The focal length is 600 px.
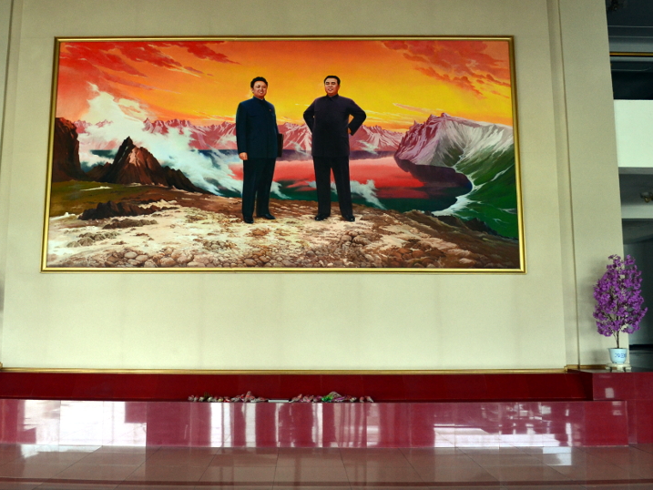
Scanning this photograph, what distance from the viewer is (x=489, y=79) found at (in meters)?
8.59

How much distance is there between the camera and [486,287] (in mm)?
8160

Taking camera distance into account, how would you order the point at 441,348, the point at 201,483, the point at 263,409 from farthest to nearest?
the point at 441,348 → the point at 263,409 → the point at 201,483

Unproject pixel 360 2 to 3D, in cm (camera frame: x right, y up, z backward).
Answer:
(48, 349, -865)

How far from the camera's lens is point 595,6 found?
28.7ft

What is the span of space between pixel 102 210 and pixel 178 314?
1776 mm

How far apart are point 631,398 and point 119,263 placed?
666 centimetres

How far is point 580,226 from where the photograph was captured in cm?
827

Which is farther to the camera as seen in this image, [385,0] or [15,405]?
[385,0]

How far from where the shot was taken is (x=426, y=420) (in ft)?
22.5

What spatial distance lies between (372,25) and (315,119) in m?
1.64

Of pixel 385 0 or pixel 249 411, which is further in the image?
pixel 385 0

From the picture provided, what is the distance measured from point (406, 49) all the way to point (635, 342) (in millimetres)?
13857

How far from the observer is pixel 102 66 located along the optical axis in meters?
8.35

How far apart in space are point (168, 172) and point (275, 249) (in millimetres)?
1829

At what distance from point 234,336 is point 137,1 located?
5.02 m

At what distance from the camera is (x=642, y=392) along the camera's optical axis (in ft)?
24.2

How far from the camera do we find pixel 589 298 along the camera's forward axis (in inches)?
322

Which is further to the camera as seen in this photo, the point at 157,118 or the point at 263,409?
the point at 157,118

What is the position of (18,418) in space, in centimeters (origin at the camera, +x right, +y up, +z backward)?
(-358, -202, -677)

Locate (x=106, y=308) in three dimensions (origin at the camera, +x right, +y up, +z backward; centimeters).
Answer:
(-296, -85, -789)

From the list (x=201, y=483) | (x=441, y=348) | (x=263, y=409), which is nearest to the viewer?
(x=201, y=483)

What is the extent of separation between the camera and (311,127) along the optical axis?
328 inches
